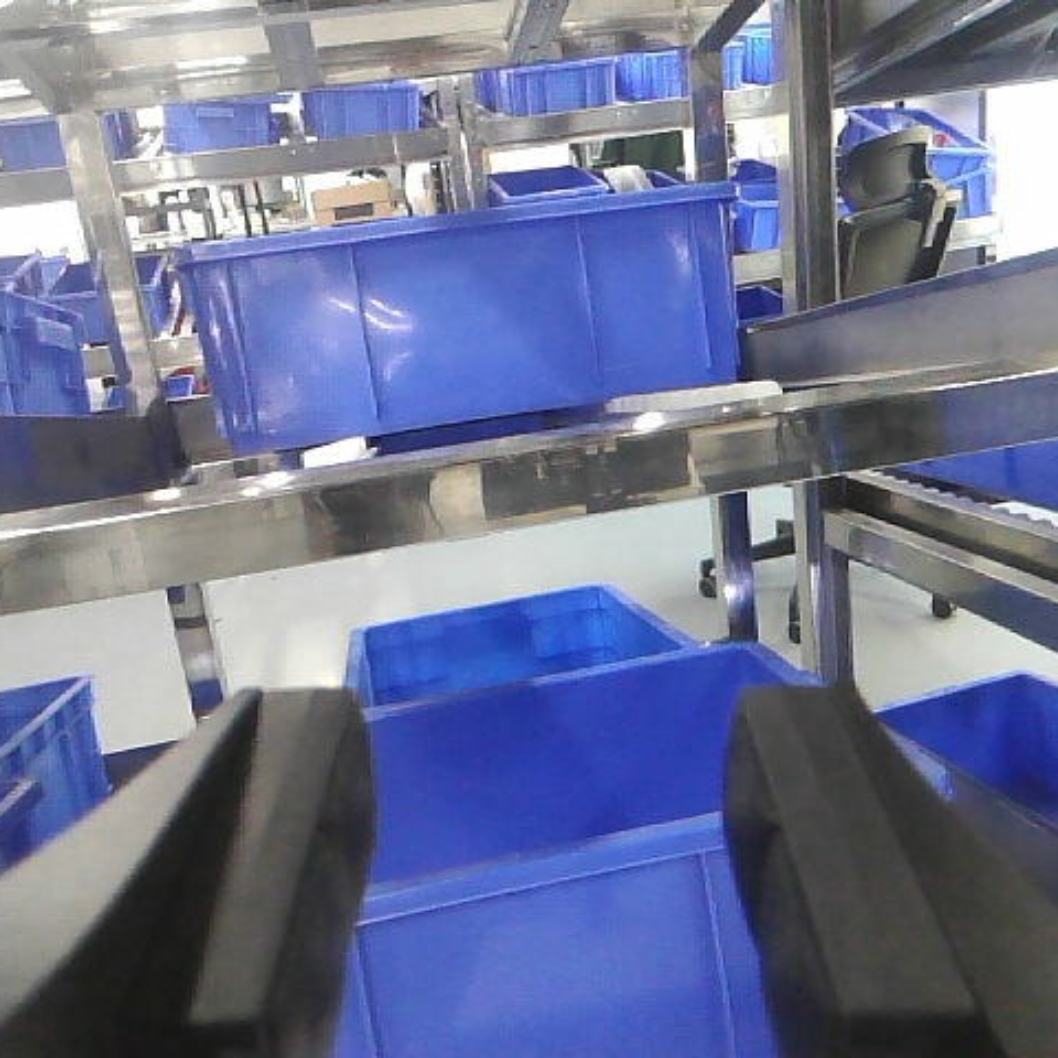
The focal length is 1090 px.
Would a 10 inches slot accommodate the large blue crate at (424, 320) widthwise? Yes.
Could you tell me how long the large blue crate at (424, 320) is in the real world (inches)? 17.2 inches.
If I'm looking through this camera, how far away is the large blue crate at (424, 320) (inches)? 35.2 inches.
